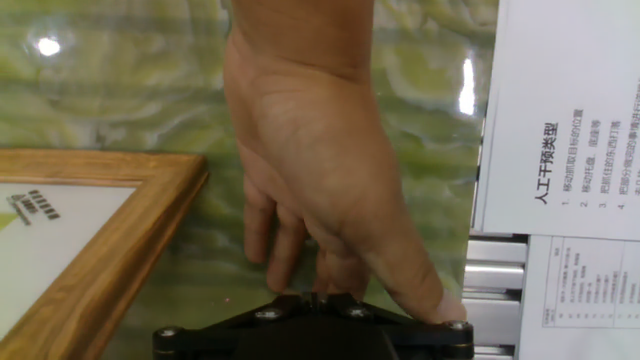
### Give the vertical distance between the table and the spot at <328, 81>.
about 12.0 cm

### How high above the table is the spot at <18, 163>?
about 2.1 cm

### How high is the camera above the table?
about 27.7 cm

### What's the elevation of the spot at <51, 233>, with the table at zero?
about 8.2 cm

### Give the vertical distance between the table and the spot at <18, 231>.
about 8.1 cm

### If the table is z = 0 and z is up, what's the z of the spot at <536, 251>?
about 0.0 cm

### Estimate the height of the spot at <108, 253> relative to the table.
about 10.5 cm

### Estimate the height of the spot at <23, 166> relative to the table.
about 2.3 cm

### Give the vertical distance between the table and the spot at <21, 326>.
about 14.2 cm

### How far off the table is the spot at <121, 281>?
about 11.9 cm

